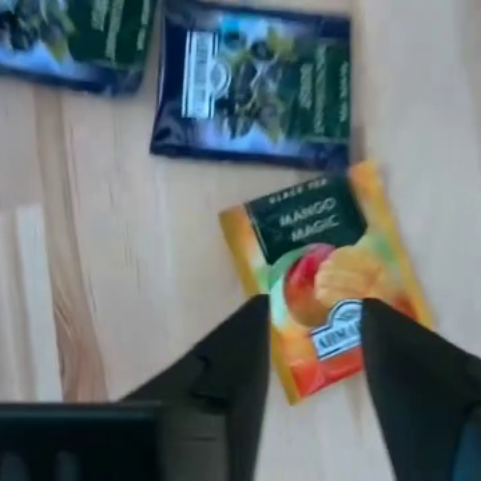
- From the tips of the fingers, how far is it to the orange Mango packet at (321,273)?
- Distance is 2.0 in.
